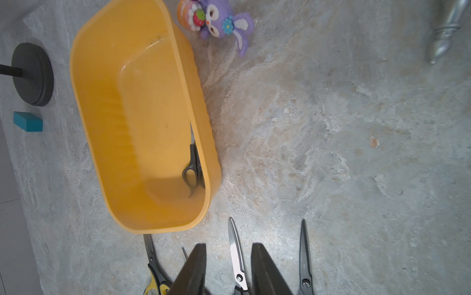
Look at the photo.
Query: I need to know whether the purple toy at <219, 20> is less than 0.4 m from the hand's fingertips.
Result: yes
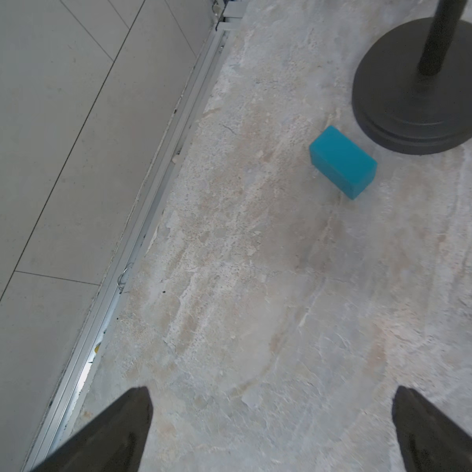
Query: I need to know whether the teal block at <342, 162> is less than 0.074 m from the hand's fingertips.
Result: no
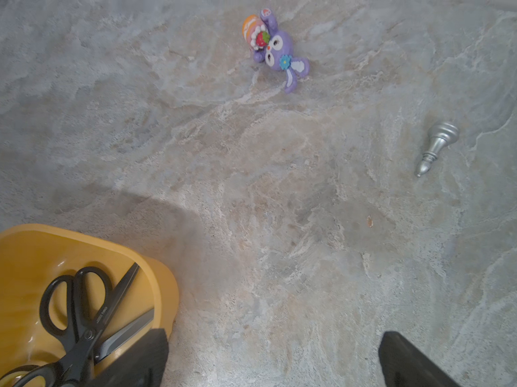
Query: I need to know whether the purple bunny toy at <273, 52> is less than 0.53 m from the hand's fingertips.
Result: yes
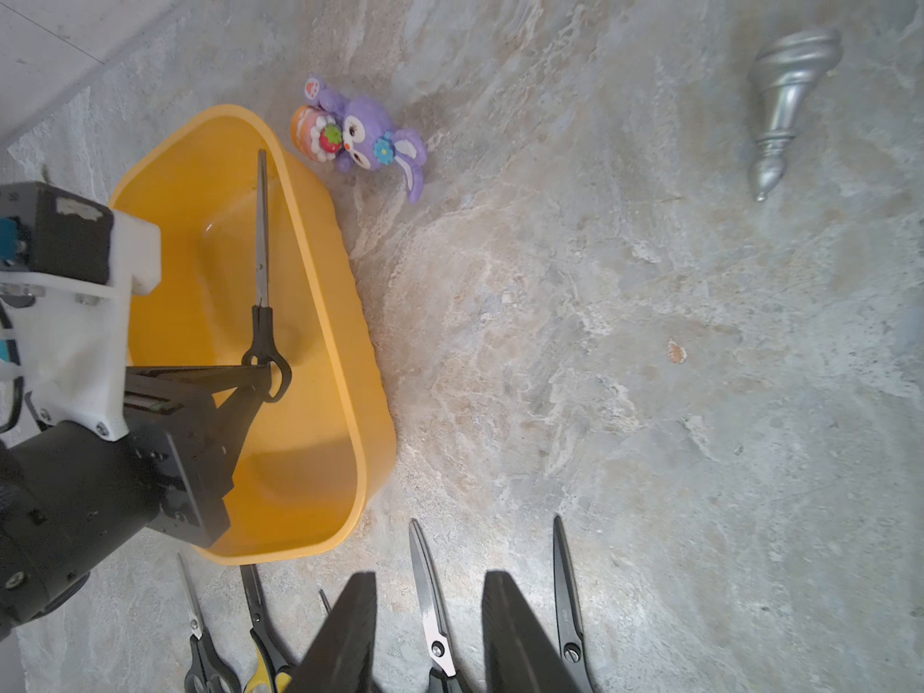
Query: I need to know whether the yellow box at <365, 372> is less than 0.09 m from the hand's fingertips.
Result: no
